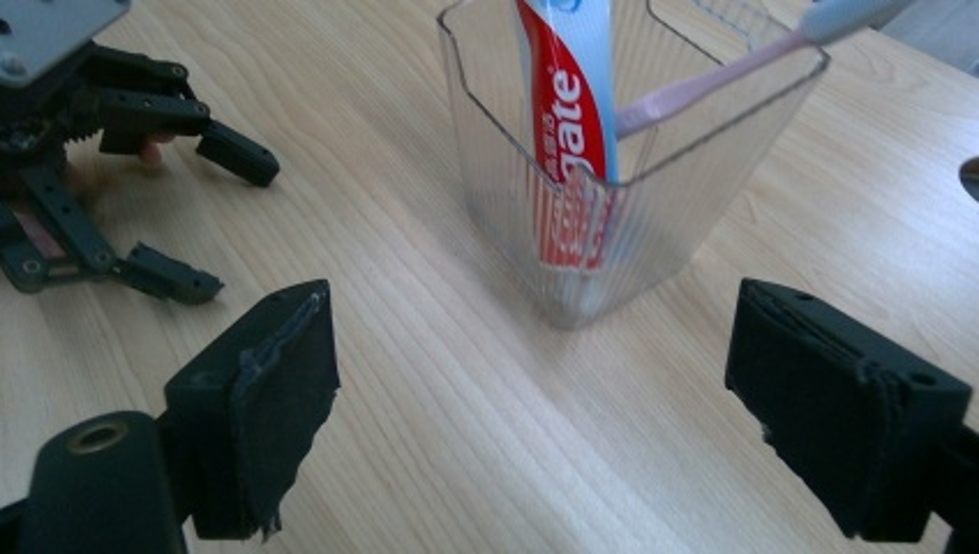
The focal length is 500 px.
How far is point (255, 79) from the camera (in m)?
0.343
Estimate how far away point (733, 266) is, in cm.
25.5
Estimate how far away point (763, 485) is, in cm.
19.9
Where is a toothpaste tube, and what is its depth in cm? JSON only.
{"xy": [566, 38], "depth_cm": 17.9}
